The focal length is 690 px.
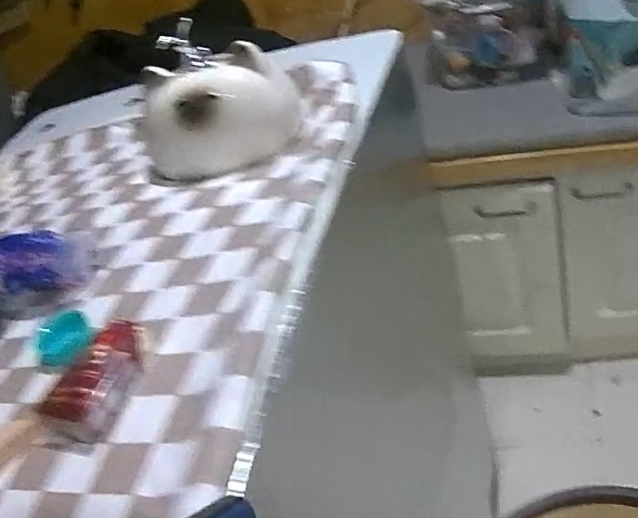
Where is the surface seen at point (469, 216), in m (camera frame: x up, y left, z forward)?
(0.073, -0.251, 1.139)

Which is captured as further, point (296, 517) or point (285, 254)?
point (285, 254)

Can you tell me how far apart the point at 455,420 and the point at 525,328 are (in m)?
0.40

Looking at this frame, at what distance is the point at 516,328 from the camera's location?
1.27 meters

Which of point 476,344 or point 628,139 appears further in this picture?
point 476,344

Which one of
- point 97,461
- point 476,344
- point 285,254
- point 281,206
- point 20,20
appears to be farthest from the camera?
point 20,20

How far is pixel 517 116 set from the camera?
3.643ft

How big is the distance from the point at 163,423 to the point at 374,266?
31.5 cm

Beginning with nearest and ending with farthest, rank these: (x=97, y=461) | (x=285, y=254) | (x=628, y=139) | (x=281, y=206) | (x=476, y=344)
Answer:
(x=97, y=461)
(x=285, y=254)
(x=281, y=206)
(x=628, y=139)
(x=476, y=344)

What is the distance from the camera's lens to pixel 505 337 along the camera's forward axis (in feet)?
4.23

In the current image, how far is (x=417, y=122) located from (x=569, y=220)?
0.34m

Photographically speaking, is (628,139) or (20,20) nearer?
(628,139)

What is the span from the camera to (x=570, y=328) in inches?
49.42

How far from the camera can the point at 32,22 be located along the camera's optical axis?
1.72 meters

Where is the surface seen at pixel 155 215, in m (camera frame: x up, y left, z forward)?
(0.044, 0.161, 0.662)

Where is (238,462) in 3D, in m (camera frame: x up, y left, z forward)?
(-0.109, 0.047, 0.366)

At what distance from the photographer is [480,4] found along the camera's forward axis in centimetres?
115.3

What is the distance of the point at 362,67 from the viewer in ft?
2.84

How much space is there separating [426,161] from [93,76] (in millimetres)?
784

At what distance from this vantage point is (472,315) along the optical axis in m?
1.26

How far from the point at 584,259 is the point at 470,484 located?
1.529ft

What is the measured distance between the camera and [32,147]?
945 millimetres

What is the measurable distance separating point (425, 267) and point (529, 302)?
41.3cm
